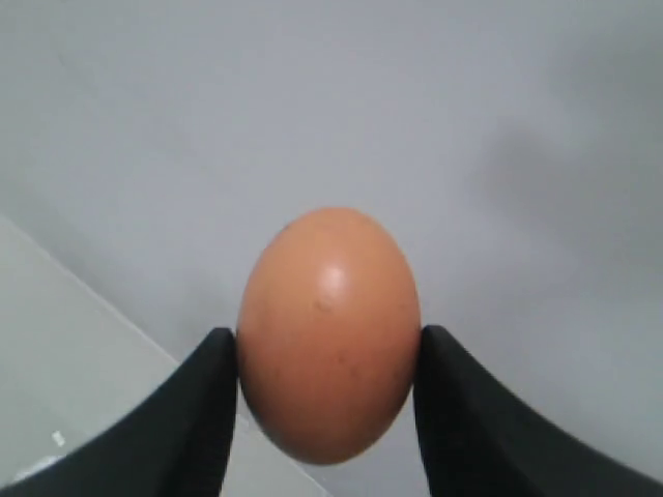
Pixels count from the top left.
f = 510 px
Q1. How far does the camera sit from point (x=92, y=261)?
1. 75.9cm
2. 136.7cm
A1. 1

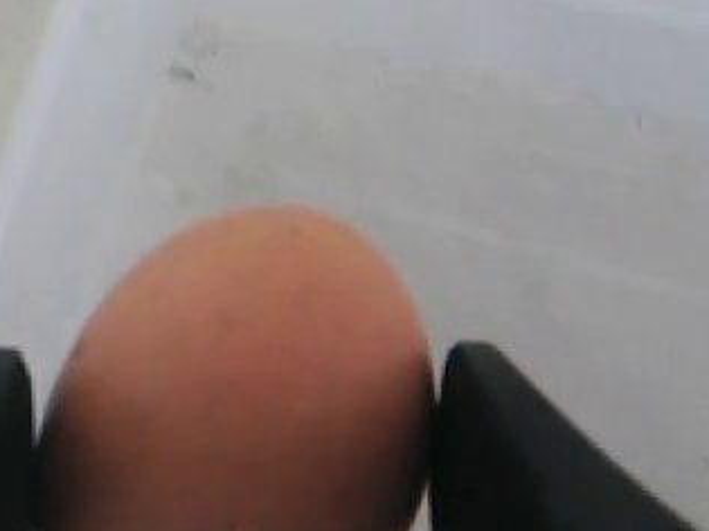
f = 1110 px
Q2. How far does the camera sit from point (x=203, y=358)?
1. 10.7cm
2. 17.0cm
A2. 1

